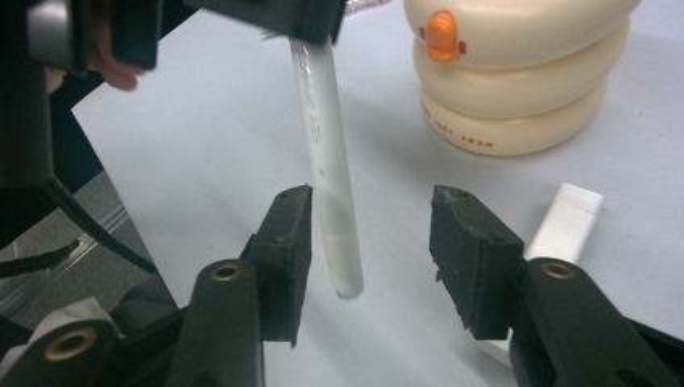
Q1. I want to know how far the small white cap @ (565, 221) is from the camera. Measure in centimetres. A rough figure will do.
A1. 16 cm

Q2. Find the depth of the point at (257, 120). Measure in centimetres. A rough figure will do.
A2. 30 cm

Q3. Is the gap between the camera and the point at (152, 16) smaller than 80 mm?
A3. no

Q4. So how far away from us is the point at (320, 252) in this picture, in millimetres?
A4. 215 mm

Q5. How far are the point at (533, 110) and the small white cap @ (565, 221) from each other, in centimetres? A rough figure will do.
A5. 5 cm

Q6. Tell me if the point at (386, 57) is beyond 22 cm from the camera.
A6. yes

